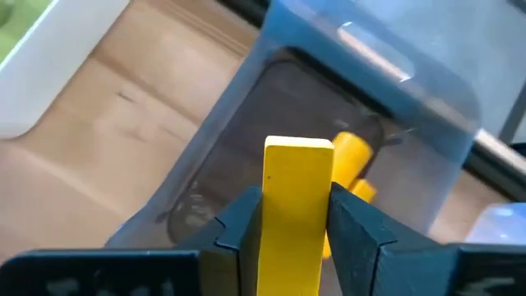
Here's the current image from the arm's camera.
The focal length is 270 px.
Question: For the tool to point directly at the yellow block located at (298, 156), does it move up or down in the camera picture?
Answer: Up.

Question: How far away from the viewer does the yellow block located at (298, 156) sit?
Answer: About 9.1 centimetres.

